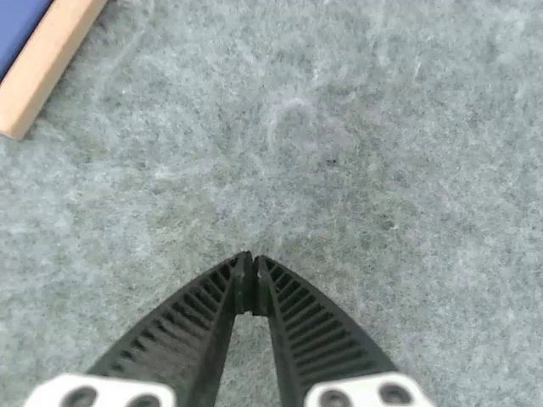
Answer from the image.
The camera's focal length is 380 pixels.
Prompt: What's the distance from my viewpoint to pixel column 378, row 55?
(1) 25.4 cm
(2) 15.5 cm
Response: 2

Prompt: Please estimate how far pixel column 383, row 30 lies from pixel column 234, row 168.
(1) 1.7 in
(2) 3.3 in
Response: 2

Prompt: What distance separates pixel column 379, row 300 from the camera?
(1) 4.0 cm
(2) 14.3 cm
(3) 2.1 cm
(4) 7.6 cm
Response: 2

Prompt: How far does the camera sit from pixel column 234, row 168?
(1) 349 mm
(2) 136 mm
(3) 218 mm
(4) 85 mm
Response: 2

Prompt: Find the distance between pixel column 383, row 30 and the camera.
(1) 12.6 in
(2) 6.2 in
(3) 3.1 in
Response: 2

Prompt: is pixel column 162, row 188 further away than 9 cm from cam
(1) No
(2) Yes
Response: 2

